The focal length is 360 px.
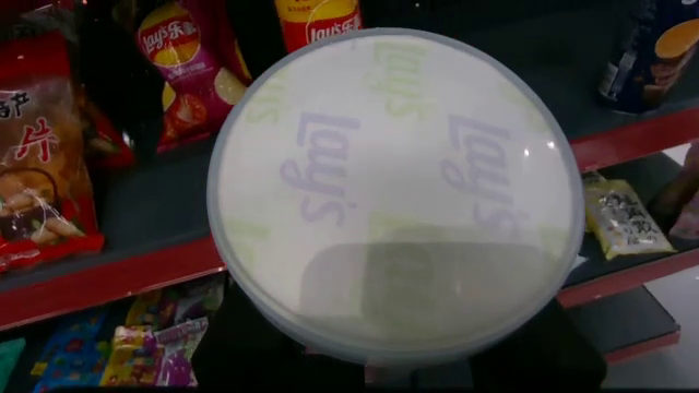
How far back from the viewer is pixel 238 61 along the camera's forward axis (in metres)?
0.475

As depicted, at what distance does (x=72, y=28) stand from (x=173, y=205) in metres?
0.269

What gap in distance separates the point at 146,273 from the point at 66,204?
4.48 inches

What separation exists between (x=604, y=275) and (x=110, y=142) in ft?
2.876

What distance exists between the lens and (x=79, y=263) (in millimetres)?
344

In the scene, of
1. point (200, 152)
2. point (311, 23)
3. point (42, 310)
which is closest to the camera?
point (311, 23)

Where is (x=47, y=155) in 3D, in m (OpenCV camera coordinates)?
(-0.314, -0.048, 0.361)

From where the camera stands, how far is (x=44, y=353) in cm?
70.8

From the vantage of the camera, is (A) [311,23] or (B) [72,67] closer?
(A) [311,23]

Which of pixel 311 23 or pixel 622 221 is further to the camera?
pixel 622 221

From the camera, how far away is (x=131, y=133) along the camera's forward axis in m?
0.487

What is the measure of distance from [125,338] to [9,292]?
43.0 centimetres

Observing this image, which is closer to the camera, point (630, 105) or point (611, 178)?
point (630, 105)

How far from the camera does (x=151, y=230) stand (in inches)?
14.13

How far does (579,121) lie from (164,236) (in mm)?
449

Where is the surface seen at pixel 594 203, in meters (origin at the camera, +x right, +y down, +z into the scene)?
(0.544, 0.004, 0.789)

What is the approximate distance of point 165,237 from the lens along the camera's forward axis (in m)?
0.348

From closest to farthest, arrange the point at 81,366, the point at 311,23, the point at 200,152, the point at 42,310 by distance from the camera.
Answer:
the point at 311,23 < the point at 42,310 < the point at 200,152 < the point at 81,366

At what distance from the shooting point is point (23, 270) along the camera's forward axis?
35.1cm

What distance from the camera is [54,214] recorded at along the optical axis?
0.343 meters

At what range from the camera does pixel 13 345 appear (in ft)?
2.389

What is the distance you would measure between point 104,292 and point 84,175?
140 millimetres

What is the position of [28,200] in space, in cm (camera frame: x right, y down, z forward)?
(-31.5, -0.2, 34.2)
